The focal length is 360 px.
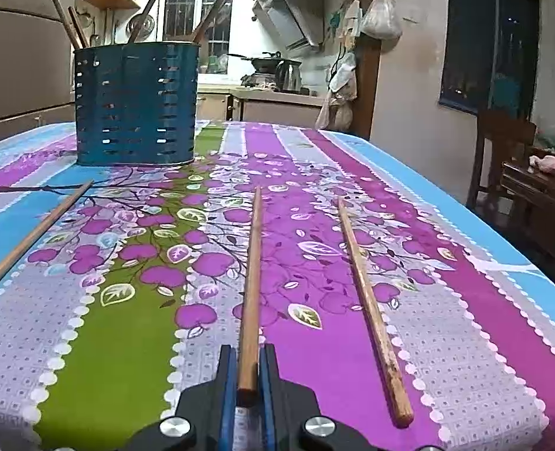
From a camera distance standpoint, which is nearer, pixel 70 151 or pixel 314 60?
pixel 70 151

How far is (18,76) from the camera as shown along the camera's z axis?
0.842 meters

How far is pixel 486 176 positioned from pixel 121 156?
1.916m

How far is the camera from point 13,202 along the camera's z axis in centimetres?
26.0

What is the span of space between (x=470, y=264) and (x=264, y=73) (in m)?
2.285

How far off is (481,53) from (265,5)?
1.769 m

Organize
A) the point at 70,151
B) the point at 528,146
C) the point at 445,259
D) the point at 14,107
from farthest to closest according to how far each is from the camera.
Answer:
the point at 528,146 → the point at 14,107 → the point at 70,151 → the point at 445,259

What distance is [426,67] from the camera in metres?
1.515

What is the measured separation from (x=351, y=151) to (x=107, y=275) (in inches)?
20.29

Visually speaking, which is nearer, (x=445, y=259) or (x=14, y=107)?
(x=445, y=259)

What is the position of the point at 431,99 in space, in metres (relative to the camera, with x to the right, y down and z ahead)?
(0.754, -0.632, 1.582)

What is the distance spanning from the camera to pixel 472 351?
5.84 inches

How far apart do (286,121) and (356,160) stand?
134.6cm

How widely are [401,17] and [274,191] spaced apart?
5.048 feet

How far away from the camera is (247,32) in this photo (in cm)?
328.0

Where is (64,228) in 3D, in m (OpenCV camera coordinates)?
(-0.148, -0.002, 0.220)

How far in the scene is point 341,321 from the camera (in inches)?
6.37

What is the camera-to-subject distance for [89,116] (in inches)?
14.00

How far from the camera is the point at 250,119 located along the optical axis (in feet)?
5.808

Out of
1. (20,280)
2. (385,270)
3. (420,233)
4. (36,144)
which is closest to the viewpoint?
(20,280)

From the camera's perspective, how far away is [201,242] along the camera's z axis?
221 mm

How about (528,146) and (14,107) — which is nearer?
(14,107)

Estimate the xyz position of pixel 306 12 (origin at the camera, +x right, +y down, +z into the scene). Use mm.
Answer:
(224, -1463, 2146)
